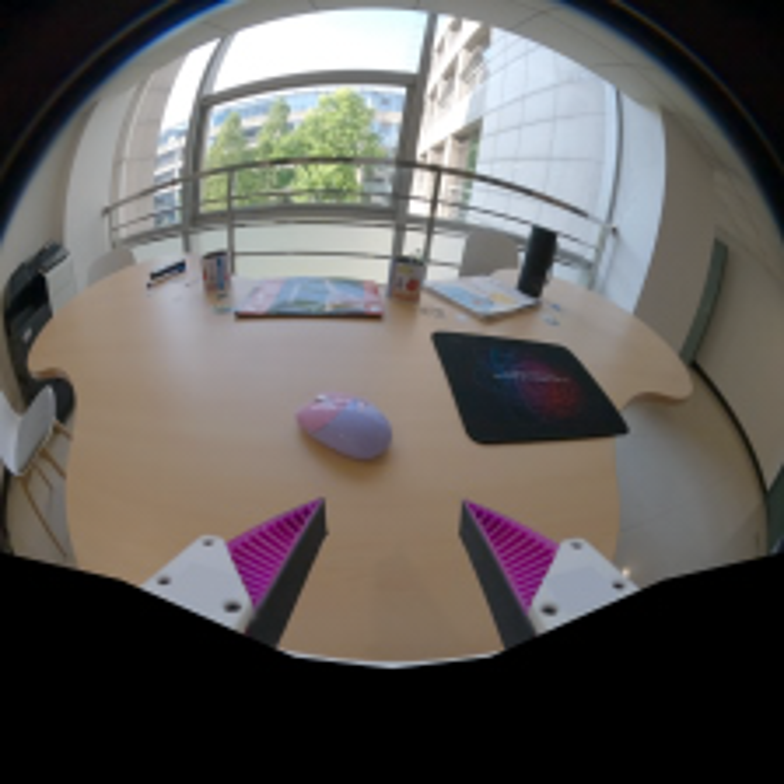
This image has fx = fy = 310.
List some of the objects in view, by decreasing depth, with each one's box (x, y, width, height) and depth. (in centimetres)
1. white chair: [458, 228, 60, 48], 139.9 cm
2. black cylindrical speaker: [518, 228, 38, 70], 71.1 cm
3. open book: [424, 276, 115, 42], 68.2 cm
4. colorful magazine: [234, 276, 151, 42], 57.5 cm
5. black mouse pad: [434, 332, 192, 112], 41.0 cm
6. pink computer mouse: [298, 392, 94, 66], 28.6 cm

